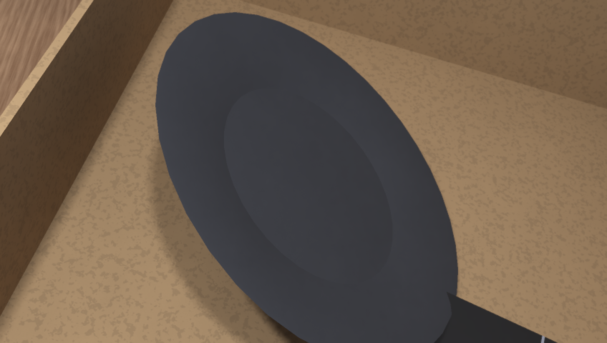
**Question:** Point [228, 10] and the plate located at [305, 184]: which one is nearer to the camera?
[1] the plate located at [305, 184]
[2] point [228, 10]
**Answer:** 1

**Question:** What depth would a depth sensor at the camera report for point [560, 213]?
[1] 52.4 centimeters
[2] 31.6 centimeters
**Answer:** 1

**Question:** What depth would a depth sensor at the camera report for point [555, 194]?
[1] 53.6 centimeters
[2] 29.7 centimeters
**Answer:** 1

